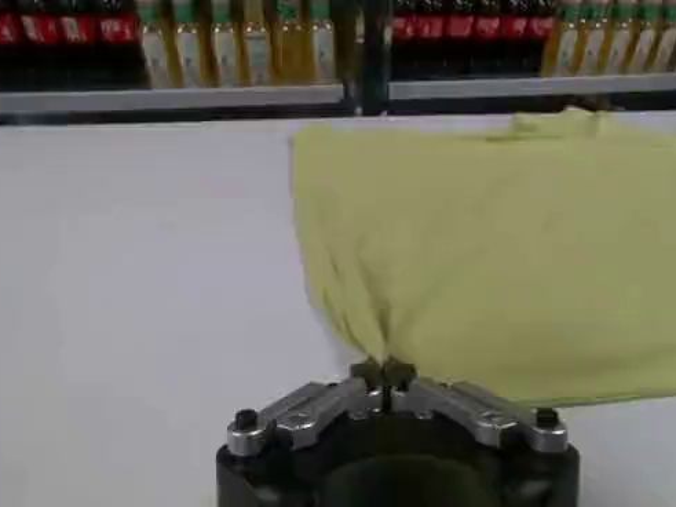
The real-world distance between the spot at (468, 332) and the spot at (514, 261) is approximately 8.8 centimetres.
From the viewpoint of this photo, the spot at (514, 261) is 31.5 centimetres away.
Between the spot at (468, 332) and the spot at (281, 208), the one closer to the camera is the spot at (468, 332).
The straight-line distance between the spot at (534, 70) and the spot at (2, 451) is 130.5 centimetres.
In this image, the depth of the spot at (534, 70) is roughly 117.2 centimetres.
The range from the camera to the spot at (479, 215) is 37.3 centimetres.
